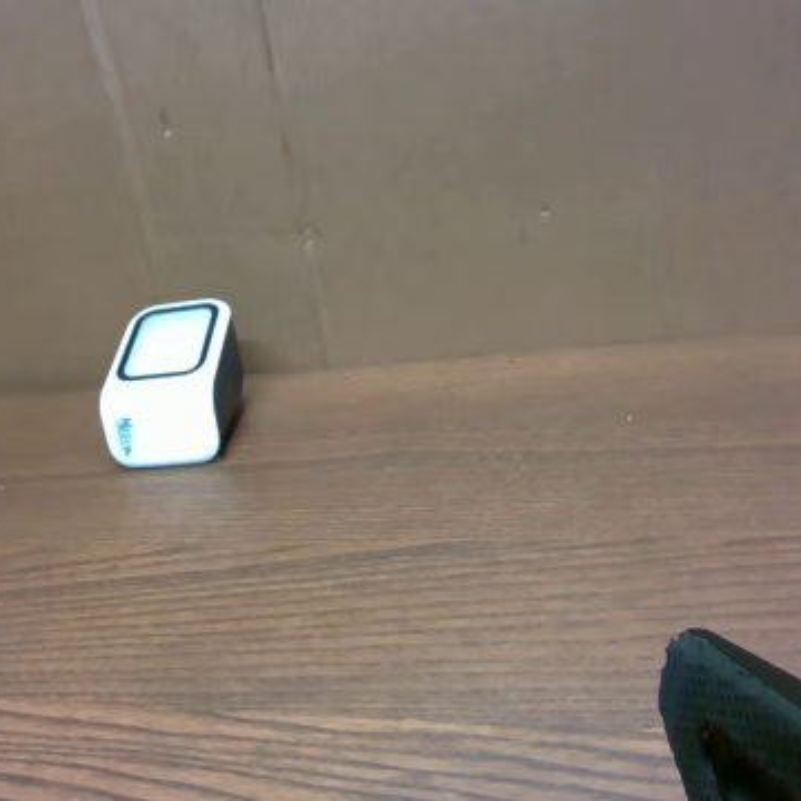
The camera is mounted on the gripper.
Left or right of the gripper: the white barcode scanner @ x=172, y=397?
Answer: Left, judging by the image.
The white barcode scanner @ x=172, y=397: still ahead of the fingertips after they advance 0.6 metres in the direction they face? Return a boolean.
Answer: False
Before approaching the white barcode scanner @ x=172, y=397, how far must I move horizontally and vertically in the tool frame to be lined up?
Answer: The gripper should go 0.109 metres to the left and 0.143 metres down.
